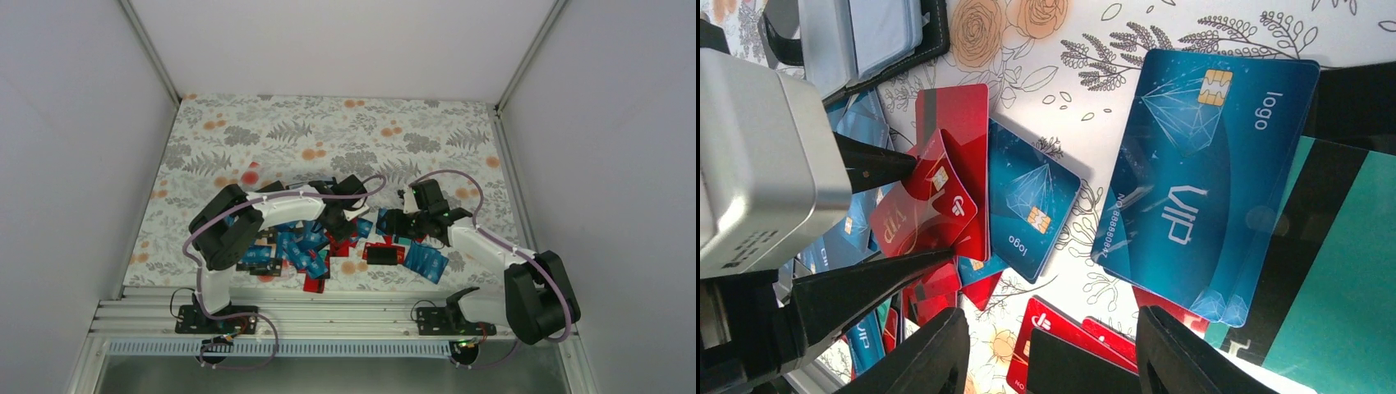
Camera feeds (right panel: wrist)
The real width of the blue VIP card at (1209, 181) is roughly 2.2 inches.
The longest measurement of the blue VIP card at (1209, 181) is around 3.4 inches.
The camera sees the blue VIP card at (1209, 181) at a depth of 4.7 inches.
